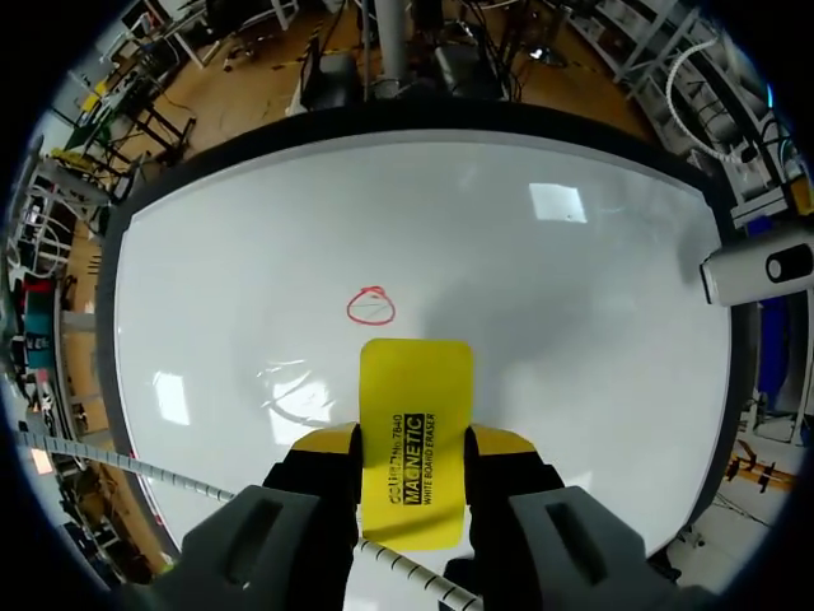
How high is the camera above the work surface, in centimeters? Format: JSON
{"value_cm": 18.5}
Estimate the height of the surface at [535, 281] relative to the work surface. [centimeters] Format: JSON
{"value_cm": 0.0}
